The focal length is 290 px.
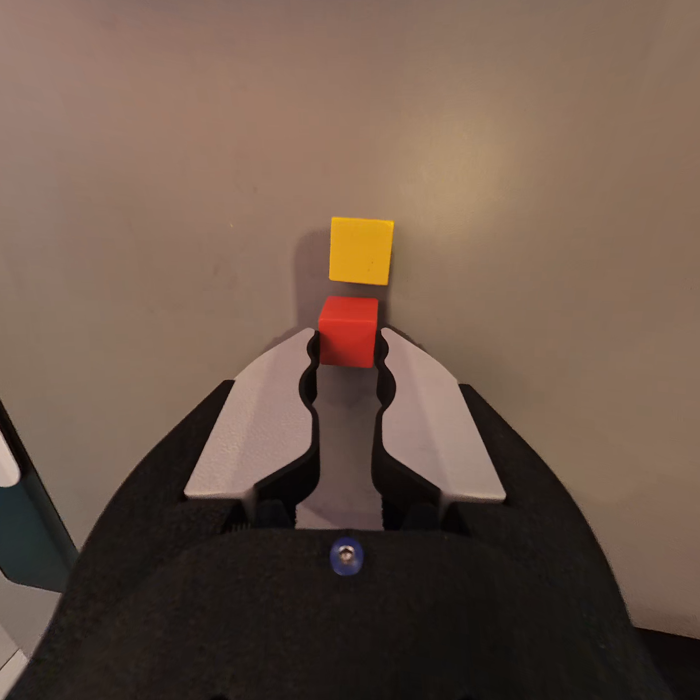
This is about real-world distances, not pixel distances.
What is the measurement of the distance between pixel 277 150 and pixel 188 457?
0.132 metres

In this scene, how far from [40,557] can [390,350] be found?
1.426 ft

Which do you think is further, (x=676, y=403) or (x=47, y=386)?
(x=47, y=386)

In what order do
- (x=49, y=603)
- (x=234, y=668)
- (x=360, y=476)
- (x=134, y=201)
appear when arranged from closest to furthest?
(x=234, y=668)
(x=134, y=201)
(x=360, y=476)
(x=49, y=603)

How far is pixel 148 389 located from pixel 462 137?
226 millimetres

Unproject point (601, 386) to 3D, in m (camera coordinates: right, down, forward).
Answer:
(0.131, 0.019, 0.153)

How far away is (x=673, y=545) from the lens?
0.604 ft

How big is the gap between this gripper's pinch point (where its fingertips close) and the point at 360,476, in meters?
0.109

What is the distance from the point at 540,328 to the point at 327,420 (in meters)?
0.129

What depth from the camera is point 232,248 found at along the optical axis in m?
0.152

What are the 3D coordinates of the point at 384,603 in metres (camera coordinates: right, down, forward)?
(0.005, 0.038, 0.044)

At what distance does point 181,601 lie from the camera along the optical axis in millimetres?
44

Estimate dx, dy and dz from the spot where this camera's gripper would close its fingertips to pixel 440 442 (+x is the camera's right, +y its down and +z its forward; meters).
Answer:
(0.024, 0.031, -0.069)

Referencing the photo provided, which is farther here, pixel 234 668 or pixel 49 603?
pixel 49 603

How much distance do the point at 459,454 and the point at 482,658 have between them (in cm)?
3.7

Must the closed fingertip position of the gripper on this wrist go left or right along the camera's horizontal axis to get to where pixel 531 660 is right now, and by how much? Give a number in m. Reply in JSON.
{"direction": "right", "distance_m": 0.025}

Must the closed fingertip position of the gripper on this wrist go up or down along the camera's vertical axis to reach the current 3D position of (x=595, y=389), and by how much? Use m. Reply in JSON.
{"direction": "down", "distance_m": 0.029}

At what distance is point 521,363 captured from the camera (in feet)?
0.507

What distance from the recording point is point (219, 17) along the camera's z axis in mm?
117

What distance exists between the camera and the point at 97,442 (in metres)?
0.222

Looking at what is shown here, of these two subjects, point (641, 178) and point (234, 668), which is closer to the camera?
point (234, 668)

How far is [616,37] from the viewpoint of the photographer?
10.4 cm

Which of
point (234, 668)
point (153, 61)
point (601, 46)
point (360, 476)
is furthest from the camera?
point (360, 476)

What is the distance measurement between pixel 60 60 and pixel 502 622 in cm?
24.2

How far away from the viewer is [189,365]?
184 mm

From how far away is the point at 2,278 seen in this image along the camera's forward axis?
0.178m

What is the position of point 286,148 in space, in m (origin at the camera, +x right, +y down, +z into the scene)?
(-0.028, -0.090, 0.132)
